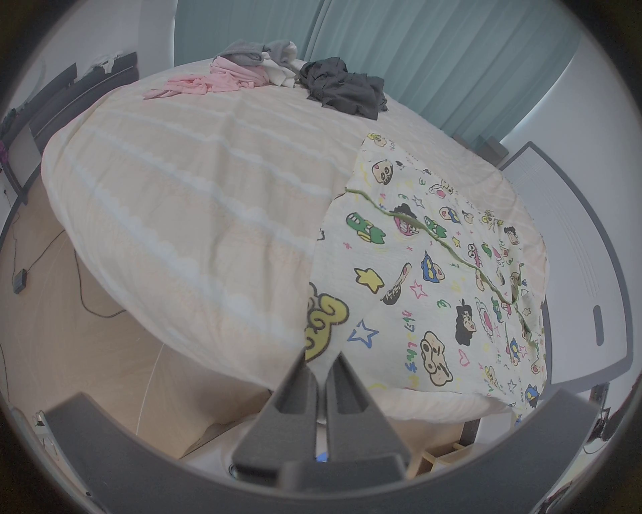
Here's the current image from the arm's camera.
Query: Can you tell me whether pixel (254,142) or pixel (202,173) is closer to the camera?
Result: Pixel (202,173)
Query: closest to cam between pixel (469,173) and pixel (269,241)?
Result: Pixel (269,241)
Query: Let me know the depth of pixel (462,299).
Result: 17.8cm
Query: Tell me the distance between the camera and pixel (459,253).
Result: 22.2cm
Query: What's the camera depth reading for pixel (344,187)?
Result: 21.9cm
Query: Based on this photo, what's the distance between pixel (269,241) and pixel (462,299)?
Result: 23.9cm
